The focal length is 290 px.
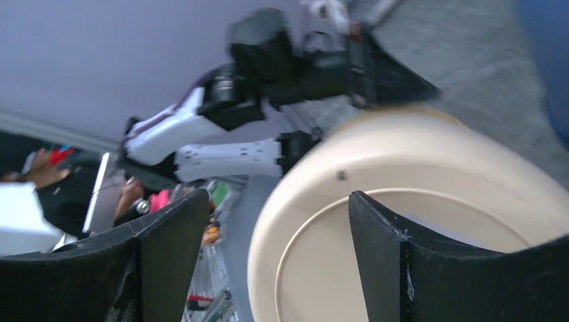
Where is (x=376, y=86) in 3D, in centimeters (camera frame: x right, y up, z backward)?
(10.0, 8.4, -33.4)

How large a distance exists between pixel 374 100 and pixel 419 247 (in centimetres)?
28.0

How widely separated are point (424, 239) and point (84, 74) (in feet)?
2.295

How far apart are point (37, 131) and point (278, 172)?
0.504 metres

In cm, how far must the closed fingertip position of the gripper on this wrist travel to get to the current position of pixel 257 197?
69.9

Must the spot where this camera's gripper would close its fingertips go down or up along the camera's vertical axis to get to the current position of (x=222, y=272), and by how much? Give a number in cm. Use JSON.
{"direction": "down", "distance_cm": 31.8}

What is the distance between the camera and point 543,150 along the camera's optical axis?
0.361 m

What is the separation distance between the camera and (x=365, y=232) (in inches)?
4.56

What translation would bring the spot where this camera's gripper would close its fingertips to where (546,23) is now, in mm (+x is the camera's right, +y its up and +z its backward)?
(183, 112, -49)

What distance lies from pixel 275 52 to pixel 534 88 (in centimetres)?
35.4

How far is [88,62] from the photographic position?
22.49 inches

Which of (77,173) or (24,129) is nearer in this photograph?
(24,129)

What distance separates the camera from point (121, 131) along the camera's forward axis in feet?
2.192

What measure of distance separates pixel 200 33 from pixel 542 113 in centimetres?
61.8

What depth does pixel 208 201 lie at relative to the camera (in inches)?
5.87

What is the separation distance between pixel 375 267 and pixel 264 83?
28.0 centimetres

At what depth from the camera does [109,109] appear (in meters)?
0.632

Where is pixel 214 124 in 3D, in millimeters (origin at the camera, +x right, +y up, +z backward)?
(-103, 48, -396)

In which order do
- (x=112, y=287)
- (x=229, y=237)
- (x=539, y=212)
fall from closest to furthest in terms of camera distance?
(x=112, y=287) < (x=539, y=212) < (x=229, y=237)

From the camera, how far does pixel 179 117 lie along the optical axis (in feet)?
1.329

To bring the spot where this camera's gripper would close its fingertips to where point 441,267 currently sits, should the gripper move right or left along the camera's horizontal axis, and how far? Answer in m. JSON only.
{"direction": "right", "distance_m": 0.037}

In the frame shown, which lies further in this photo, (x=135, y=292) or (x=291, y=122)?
(x=291, y=122)

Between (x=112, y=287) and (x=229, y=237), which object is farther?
(x=229, y=237)

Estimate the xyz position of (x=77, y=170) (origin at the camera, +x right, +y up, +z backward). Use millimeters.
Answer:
(-996, -49, -1353)

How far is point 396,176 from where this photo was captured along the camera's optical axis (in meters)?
0.140

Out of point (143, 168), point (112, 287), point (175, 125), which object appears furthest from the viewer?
point (143, 168)

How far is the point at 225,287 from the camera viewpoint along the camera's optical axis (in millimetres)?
835
